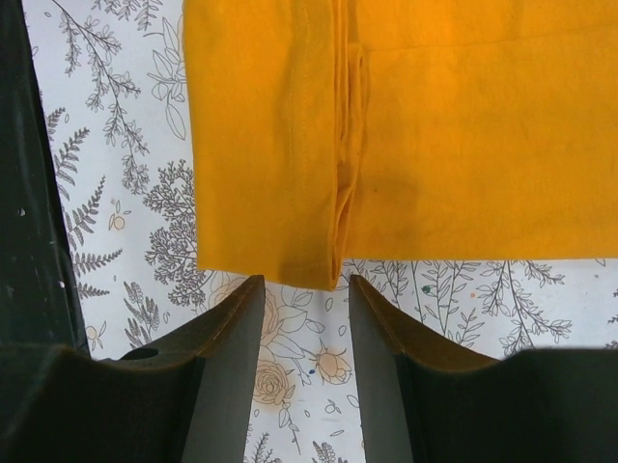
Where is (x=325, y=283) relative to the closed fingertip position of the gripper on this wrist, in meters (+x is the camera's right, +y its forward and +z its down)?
(0.009, 0.024, 0.002)

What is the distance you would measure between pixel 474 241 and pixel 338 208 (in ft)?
0.212

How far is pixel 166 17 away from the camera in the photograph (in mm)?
198

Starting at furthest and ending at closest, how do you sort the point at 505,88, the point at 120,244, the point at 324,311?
1. the point at 120,244
2. the point at 324,311
3. the point at 505,88

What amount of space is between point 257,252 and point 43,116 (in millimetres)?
159

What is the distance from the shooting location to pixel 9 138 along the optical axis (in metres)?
0.229

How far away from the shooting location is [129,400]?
4.6cm

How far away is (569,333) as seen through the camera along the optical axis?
176 mm

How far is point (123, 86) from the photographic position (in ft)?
0.683

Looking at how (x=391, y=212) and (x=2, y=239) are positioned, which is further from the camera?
(x=2, y=239)

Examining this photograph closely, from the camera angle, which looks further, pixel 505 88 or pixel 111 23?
pixel 111 23

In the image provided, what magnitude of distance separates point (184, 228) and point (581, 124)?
0.197 metres

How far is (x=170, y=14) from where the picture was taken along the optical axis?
0.649 ft

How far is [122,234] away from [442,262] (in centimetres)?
17.8

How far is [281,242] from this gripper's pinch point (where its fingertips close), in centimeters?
3.3

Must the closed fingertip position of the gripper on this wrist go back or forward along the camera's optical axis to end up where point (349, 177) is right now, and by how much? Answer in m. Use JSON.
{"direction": "forward", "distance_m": 0.024}

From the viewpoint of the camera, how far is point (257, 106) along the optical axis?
0.173 m

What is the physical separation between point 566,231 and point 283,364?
0.153 meters

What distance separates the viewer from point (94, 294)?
229 millimetres

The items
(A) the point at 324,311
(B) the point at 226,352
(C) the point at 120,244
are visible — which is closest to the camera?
(B) the point at 226,352

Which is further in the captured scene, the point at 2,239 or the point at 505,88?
the point at 2,239

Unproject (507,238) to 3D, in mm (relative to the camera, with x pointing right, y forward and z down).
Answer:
(89, 170, 1)

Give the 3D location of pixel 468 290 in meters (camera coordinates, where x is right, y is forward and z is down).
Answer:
(0.077, 0.183, 0.027)

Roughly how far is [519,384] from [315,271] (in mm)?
139

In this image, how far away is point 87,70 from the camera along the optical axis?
0.212 meters

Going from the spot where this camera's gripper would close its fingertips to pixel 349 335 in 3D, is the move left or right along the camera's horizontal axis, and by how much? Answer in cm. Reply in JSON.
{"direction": "right", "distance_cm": 2.2}

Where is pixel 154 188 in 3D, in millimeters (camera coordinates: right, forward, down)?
(-87, 212, -26)
